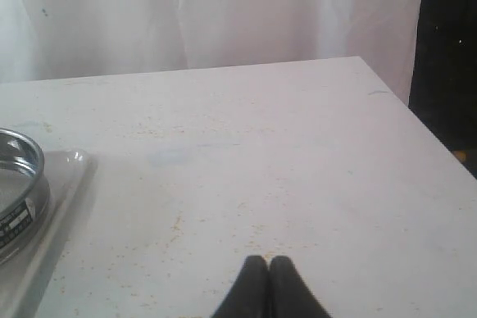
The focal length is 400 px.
### Gripper needs to go left or right to reach the tray at pixel (70, 175)?
left

